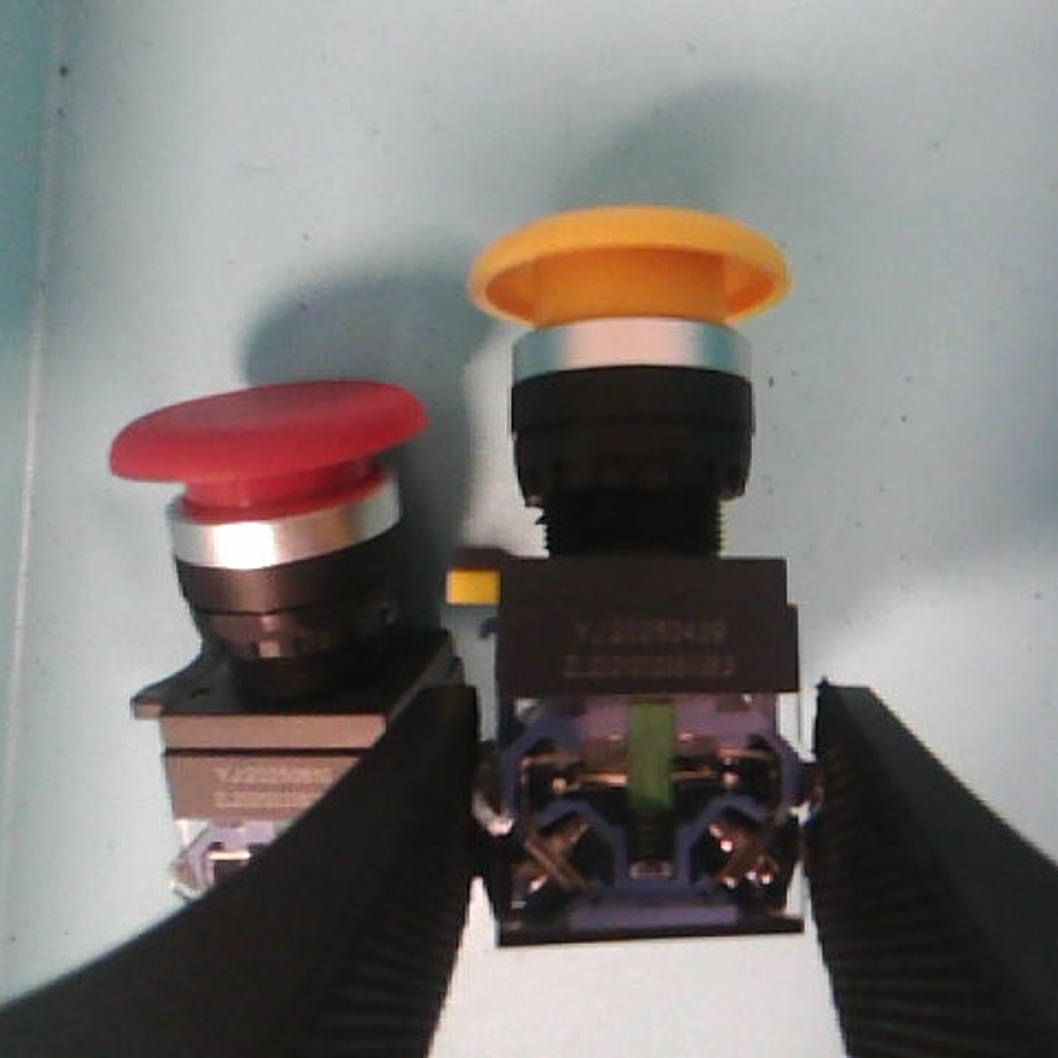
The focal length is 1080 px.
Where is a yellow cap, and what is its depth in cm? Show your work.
Pixel: (598, 263)
Endpoints: (472, 269), (785, 261)
Span in pixels = √((785 − 472)² + (269 − 261)²) = 313 px
True span ≈ 3.9 cm
Depth = focal length × true span / span in pixels = 1080 × 3.9 / 313 = 13.5 cm
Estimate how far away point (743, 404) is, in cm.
13.1
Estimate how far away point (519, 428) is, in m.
0.132
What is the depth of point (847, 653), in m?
0.178
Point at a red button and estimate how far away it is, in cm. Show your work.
Pixel: (289, 446)
Endpoints: (114, 471), (422, 428)
Span in pixels = √((422 − 114)² + (471 − 428)²) = 311 px
True span ≈ 3.8 cm
Depth = focal length × true span / span in pixels = 1080 × 3.8 / 311 = 13.2 cm
